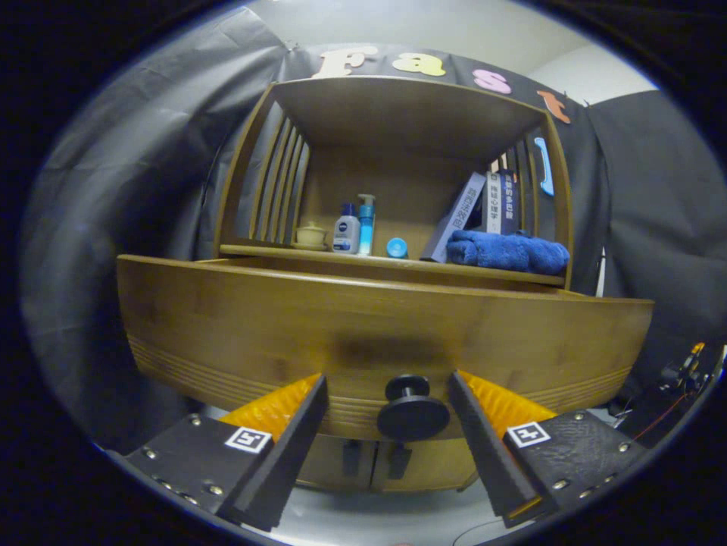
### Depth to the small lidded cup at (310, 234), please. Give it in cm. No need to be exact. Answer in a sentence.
The camera is separated from the small lidded cup at (310, 234) by 56 centimetres.

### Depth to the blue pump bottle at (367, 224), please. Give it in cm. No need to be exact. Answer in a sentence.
The camera is separated from the blue pump bottle at (367, 224) by 59 centimetres.

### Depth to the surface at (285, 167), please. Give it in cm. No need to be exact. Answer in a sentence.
The camera is separated from the surface at (285, 167) by 51 centimetres.

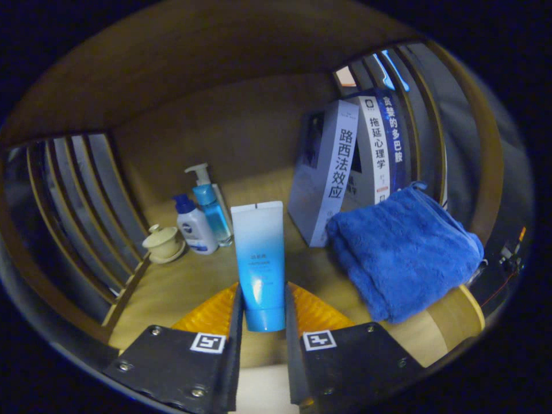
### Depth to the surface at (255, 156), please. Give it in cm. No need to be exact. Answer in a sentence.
The camera is separated from the surface at (255, 156) by 38 centimetres.

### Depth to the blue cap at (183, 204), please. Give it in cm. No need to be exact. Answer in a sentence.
The camera is separated from the blue cap at (183, 204) by 30 centimetres.

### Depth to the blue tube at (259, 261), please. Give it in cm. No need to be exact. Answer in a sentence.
The camera is separated from the blue tube at (259, 261) by 12 centimetres.

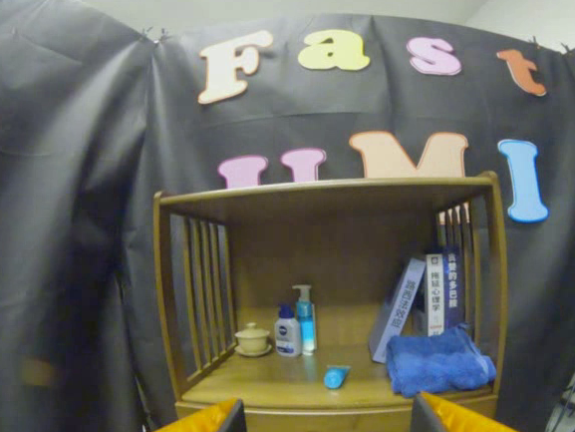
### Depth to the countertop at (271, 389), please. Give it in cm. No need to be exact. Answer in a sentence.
The camera is separated from the countertop at (271, 389) by 48 centimetres.

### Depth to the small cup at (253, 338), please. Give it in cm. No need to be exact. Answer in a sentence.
The camera is separated from the small cup at (253, 338) by 69 centimetres.

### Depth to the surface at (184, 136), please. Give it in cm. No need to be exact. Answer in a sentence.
The camera is separated from the surface at (184, 136) by 103 centimetres.

